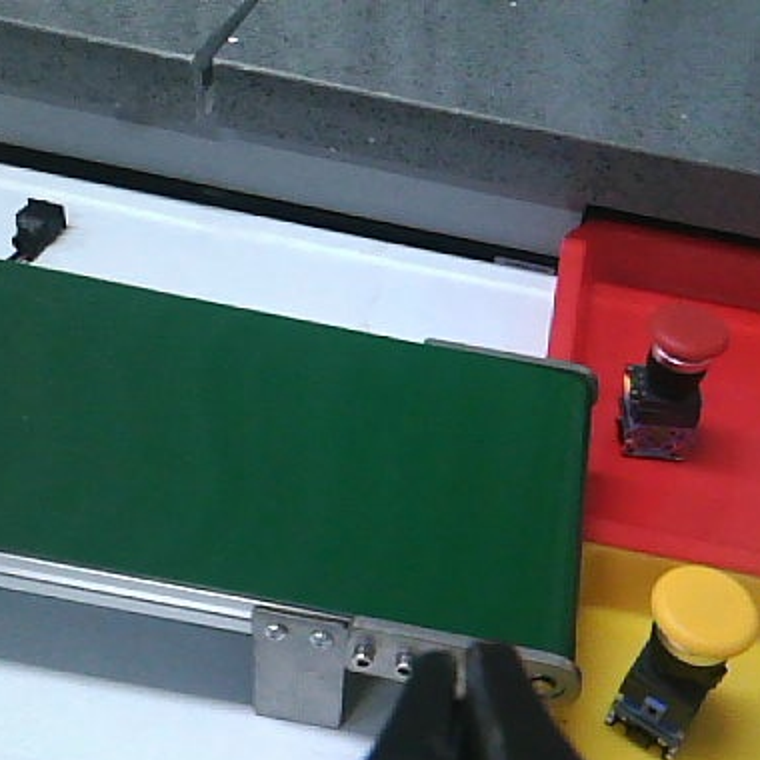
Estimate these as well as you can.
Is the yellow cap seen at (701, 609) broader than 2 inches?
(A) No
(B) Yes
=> A
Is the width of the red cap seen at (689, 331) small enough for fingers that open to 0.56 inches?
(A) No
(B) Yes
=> A
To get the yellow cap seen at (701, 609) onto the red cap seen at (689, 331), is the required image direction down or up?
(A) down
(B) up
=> B
